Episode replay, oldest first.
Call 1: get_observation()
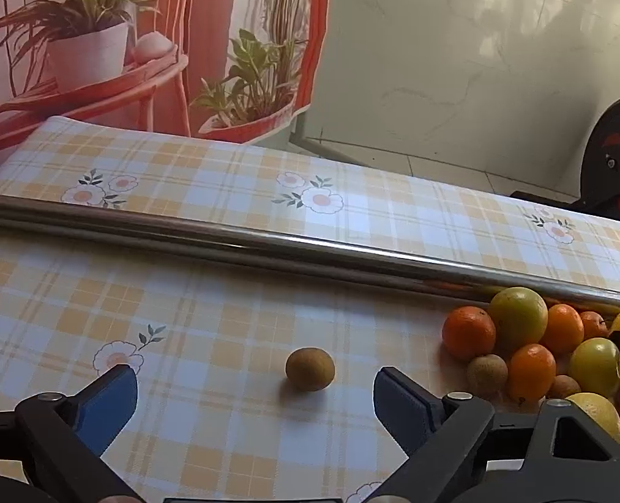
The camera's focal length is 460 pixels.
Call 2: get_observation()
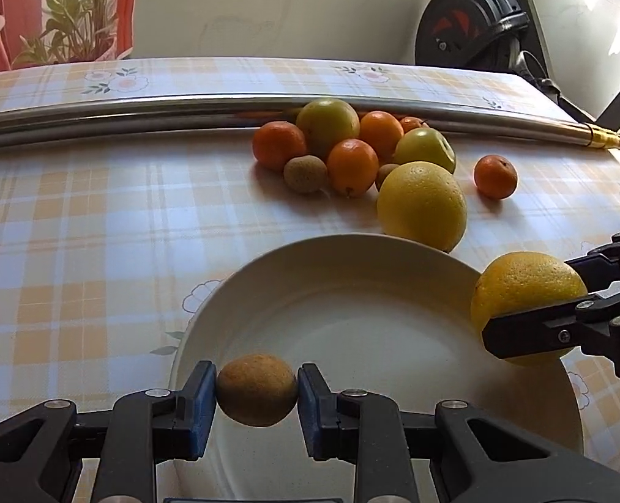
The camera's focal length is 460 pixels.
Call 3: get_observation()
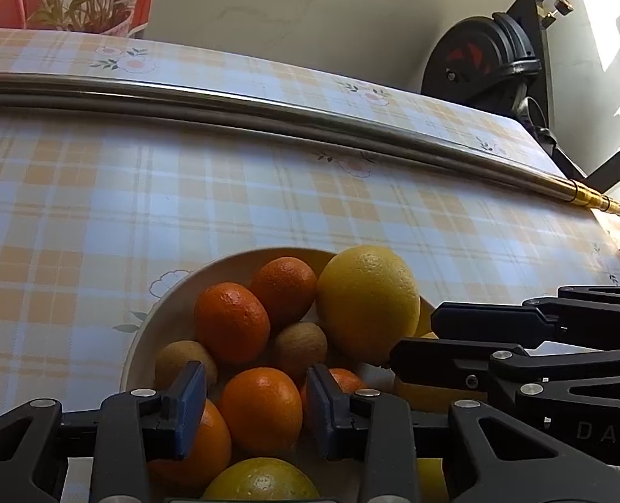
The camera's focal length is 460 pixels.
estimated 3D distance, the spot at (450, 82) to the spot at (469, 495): 58.5 inches
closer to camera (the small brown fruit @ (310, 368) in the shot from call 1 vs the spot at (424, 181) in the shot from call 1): the small brown fruit @ (310, 368) in the shot from call 1
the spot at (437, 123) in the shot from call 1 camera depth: 56.5 inches
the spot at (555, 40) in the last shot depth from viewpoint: 48.9 inches
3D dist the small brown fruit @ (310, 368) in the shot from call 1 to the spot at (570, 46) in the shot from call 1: 58.7 inches
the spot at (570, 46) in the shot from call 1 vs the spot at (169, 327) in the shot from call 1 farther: the spot at (570, 46) in the shot from call 1
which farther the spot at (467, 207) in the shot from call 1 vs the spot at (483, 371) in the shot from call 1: the spot at (467, 207) in the shot from call 1
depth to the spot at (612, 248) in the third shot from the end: 18.0 inches
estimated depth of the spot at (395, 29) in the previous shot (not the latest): 60.4 inches
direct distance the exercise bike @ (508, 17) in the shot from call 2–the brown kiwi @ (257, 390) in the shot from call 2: 50.6 inches
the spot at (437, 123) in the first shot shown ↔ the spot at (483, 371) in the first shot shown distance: 51.1 inches
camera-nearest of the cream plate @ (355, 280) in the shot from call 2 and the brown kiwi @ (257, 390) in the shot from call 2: the brown kiwi
